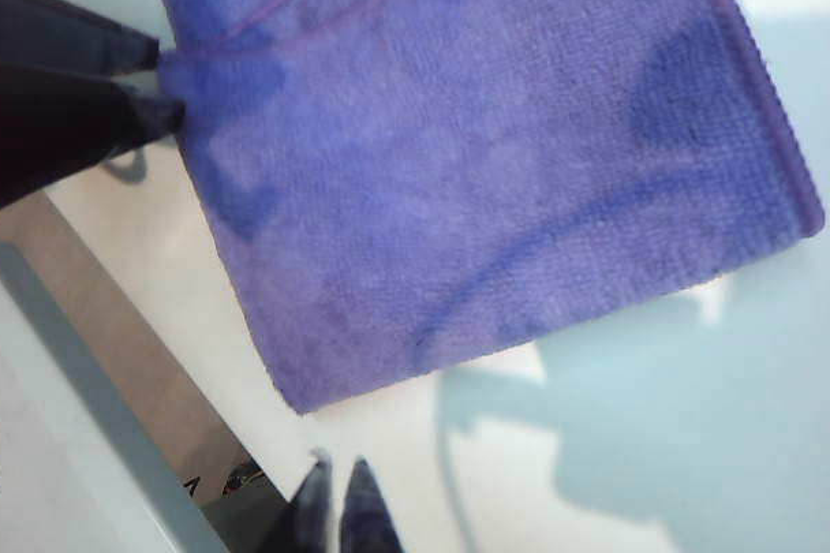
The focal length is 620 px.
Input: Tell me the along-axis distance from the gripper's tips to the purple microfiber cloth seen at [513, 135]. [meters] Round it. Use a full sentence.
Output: To be level with the purple microfiber cloth seen at [513, 135], the gripper must still advance 0.09 meters.
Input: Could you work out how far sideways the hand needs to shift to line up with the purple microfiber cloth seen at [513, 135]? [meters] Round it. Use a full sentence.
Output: In the left-right direction, the purple microfiber cloth seen at [513, 135] is displaced from the claw by 0.04 meters right.
